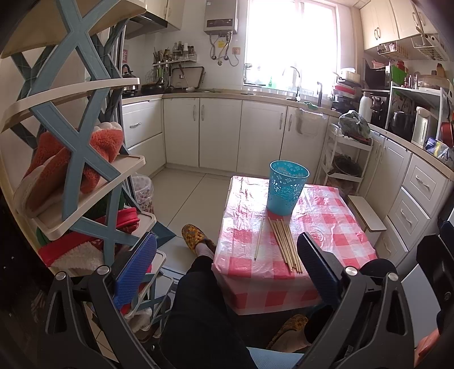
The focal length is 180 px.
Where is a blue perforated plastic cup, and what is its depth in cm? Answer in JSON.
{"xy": [289, 177], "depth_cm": 50.5}
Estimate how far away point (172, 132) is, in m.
1.600
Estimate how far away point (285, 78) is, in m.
1.638
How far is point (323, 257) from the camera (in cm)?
8.0
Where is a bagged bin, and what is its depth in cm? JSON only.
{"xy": [142, 183], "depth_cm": 109.0}
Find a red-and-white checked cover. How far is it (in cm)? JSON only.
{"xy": [259, 286], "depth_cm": 38.1}
